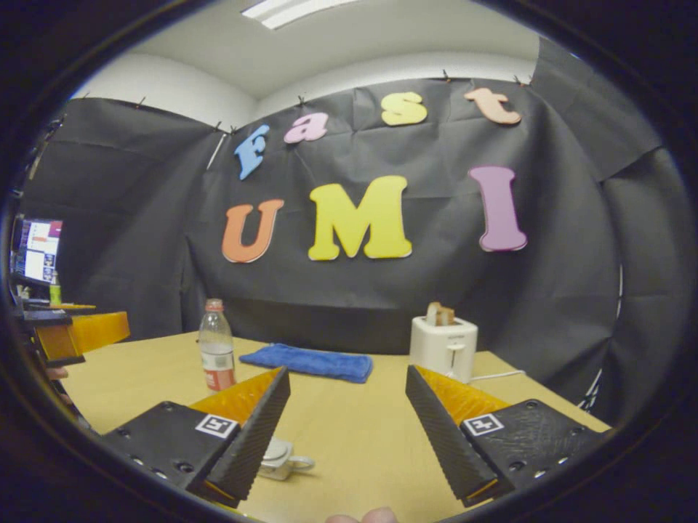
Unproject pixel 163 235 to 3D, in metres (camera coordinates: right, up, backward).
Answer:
(-0.942, 0.157, -0.892)

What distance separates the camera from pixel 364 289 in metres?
0.712

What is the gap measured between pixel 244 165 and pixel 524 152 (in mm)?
1274

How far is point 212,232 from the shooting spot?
0.982 metres

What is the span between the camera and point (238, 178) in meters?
1.036

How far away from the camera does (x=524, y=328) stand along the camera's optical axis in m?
0.532

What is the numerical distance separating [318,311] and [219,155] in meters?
1.253

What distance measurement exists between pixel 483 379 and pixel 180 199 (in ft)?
5.075

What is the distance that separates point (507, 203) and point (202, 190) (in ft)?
4.732

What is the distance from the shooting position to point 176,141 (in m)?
0.919

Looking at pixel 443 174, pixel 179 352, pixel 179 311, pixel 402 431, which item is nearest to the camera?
pixel 402 431

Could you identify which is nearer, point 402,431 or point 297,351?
point 402,431

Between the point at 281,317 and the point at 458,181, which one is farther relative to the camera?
the point at 281,317

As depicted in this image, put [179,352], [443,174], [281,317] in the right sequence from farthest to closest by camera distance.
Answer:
1. [281,317]
2. [443,174]
3. [179,352]

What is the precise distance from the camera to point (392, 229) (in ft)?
2.327

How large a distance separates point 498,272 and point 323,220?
607mm

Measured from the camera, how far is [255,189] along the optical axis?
0.969 meters

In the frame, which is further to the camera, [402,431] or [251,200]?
[251,200]

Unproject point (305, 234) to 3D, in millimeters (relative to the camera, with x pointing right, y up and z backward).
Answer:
(-158, 112, -822)

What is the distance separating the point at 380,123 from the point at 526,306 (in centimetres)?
94.4

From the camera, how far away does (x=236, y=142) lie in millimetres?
1140

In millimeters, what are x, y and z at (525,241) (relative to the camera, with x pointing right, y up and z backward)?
(512, 70, -530)

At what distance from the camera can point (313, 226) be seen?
0.816 m
